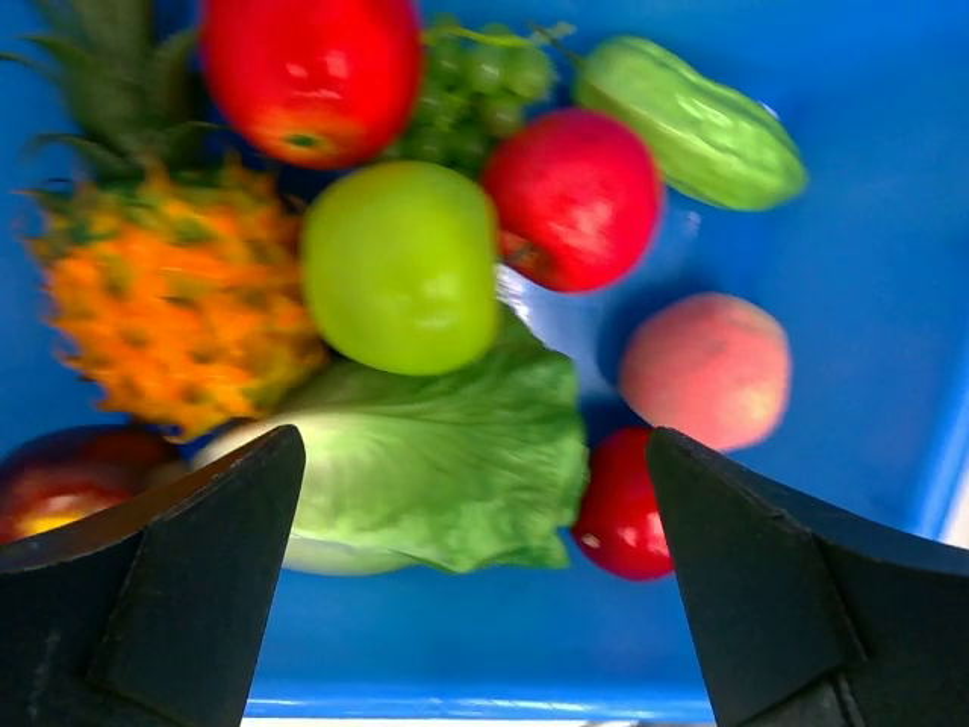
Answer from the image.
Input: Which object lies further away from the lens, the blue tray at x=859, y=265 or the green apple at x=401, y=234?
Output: the blue tray
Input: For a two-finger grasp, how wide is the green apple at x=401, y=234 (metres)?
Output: 0.068 metres
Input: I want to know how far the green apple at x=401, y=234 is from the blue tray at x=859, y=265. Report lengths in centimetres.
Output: 21.2 centimetres
